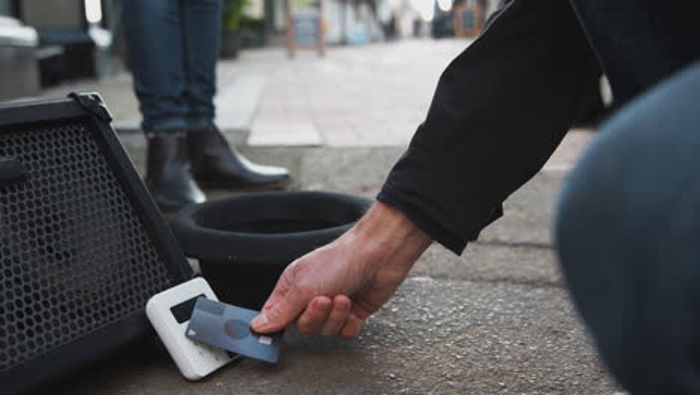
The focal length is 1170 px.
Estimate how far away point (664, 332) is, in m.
0.62
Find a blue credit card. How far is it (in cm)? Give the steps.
Pixel: (231, 331)
Edges: (192, 313), (278, 352)
Span in the image = √((278 - 192)² + (352 - 313)²) = 94 px
Real span ≈ 8.2 cm
Distance from the camera = focal length · real span / span in the image = 1170 · 8.2 / 94 = 102.1 cm
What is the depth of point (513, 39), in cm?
94.2
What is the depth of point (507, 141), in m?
0.95
